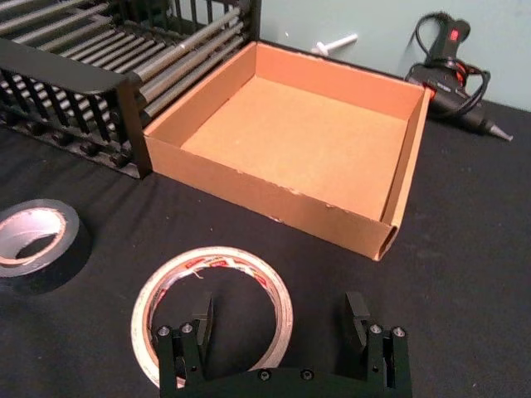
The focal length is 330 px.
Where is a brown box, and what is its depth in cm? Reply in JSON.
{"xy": [304, 140], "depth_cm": 31.9}
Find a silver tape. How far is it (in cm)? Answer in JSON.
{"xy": [192, 261], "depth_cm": 21.8}
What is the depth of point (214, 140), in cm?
31.0
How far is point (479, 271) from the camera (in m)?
0.232
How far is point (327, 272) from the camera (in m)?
0.225
